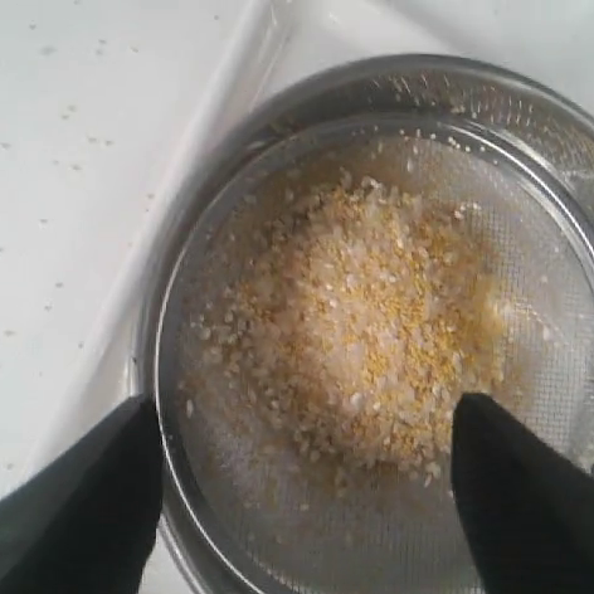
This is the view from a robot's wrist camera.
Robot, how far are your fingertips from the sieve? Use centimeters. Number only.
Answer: 16.7
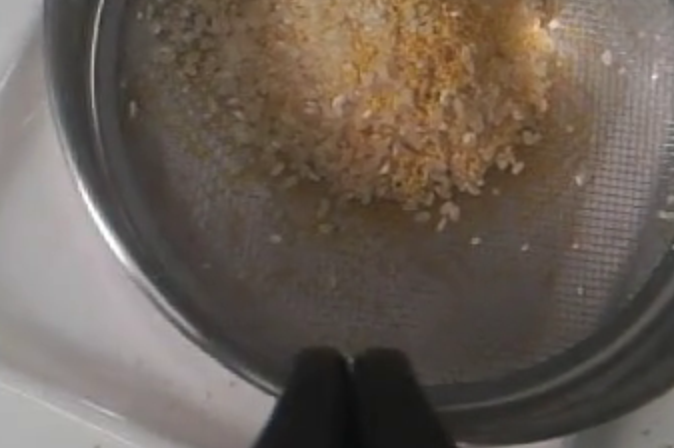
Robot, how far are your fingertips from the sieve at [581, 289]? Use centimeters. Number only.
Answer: 19.3
